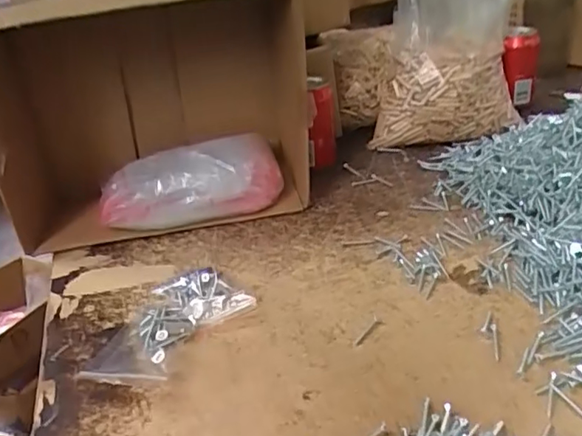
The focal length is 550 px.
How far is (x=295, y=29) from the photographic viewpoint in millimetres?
516

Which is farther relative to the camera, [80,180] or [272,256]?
[80,180]

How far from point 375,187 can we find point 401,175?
0.050 metres

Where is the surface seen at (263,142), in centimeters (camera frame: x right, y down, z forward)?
(-3.7, -9.9, 72.2)

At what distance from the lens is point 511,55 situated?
0.812 m

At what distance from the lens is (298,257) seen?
55.6 centimetres

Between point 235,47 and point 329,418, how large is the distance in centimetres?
28.4

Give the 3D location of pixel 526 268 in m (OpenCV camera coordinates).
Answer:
(0.207, 0.044, 0.483)

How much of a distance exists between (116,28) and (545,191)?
43.7 centimetres

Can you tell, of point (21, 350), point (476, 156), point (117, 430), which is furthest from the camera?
point (21, 350)

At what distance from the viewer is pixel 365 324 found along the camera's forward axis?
1.482 feet

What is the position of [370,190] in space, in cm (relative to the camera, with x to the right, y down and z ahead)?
(9.7, -3.4, 67.2)

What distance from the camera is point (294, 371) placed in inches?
16.19

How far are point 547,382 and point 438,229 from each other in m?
0.221

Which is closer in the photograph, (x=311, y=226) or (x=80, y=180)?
(x=311, y=226)

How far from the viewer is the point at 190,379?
41.4 centimetres

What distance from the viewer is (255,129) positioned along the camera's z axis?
727mm

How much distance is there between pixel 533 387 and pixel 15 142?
2.302 feet

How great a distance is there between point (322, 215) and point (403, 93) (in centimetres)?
25.8

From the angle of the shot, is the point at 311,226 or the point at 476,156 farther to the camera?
the point at 476,156

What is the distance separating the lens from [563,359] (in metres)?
0.393

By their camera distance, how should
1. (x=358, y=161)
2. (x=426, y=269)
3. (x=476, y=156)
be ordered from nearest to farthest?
(x=426, y=269) → (x=476, y=156) → (x=358, y=161)

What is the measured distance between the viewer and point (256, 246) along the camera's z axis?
1.904 ft
